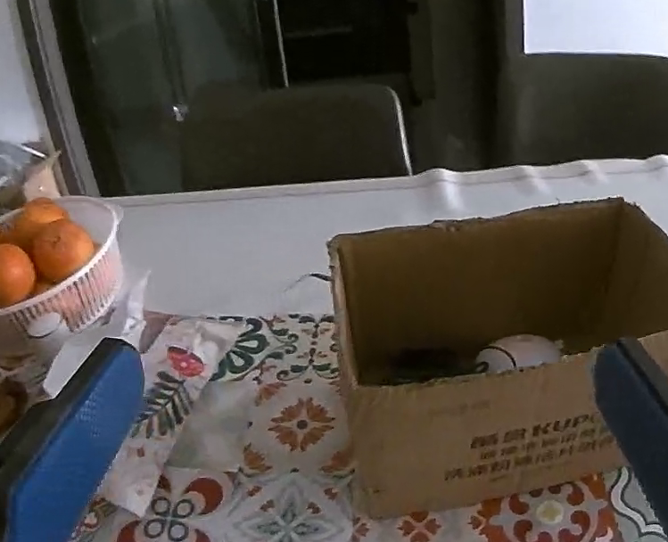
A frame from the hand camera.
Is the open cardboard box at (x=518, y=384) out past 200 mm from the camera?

Yes.

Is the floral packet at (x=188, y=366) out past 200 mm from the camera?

Yes.

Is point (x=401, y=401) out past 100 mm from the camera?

Yes.

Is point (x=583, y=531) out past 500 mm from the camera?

No.

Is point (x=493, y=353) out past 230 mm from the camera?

Yes.

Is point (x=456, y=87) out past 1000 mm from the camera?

Yes.

